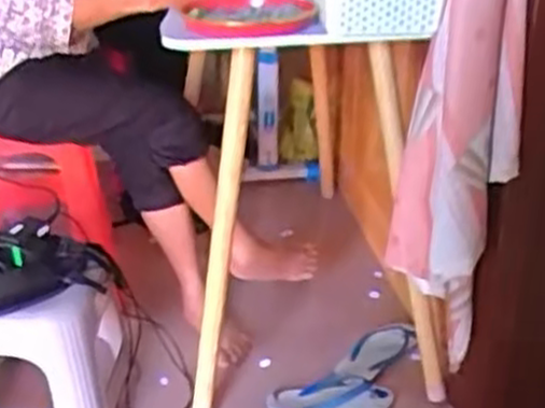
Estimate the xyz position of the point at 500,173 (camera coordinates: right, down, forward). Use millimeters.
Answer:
(346, -46, 1248)

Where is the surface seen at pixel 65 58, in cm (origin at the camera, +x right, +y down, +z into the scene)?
(-40.0, -28.1, 158.7)

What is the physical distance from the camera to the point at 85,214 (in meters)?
1.961

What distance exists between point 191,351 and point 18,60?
70.0 cm

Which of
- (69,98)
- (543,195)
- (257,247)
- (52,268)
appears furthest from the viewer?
(257,247)

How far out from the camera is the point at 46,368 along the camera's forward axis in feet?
4.465

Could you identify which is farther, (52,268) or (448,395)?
(448,395)

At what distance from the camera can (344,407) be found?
1556mm

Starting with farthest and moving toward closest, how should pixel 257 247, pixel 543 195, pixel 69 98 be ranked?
pixel 257 247
pixel 69 98
pixel 543 195

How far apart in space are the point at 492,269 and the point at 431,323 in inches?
11.71

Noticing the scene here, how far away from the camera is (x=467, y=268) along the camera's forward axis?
4.124 ft

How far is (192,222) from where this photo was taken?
169.4cm

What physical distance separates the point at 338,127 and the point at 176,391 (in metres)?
1.096

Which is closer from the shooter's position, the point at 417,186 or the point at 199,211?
the point at 417,186

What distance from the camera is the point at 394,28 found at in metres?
1.294

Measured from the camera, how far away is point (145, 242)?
6.959 feet

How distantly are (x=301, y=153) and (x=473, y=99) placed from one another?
1439 millimetres

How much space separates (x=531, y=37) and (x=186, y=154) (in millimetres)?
733

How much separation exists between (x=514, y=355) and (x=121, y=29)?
980 millimetres

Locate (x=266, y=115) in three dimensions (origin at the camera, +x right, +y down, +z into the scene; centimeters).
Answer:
(-1.8, -26.1, 242.7)

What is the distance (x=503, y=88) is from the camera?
1212 millimetres

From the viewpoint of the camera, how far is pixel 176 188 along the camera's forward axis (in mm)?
1651

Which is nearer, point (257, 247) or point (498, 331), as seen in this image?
point (498, 331)
